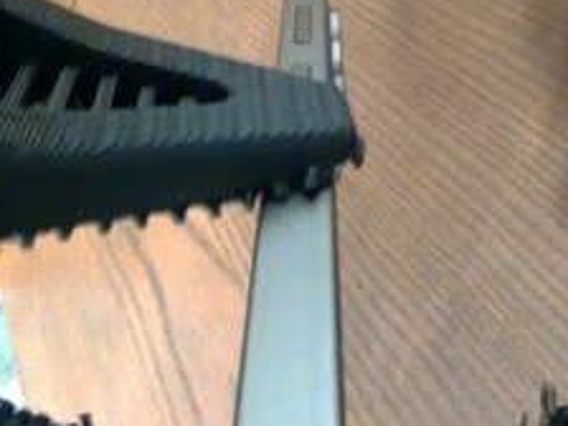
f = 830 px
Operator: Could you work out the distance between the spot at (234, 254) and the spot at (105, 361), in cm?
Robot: Approx. 16.3 centimeters
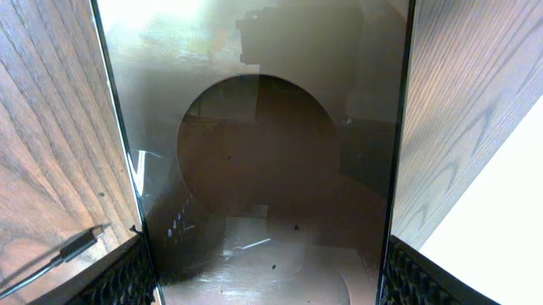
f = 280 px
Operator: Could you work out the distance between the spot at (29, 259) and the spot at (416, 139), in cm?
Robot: Approx. 36.6 centimeters
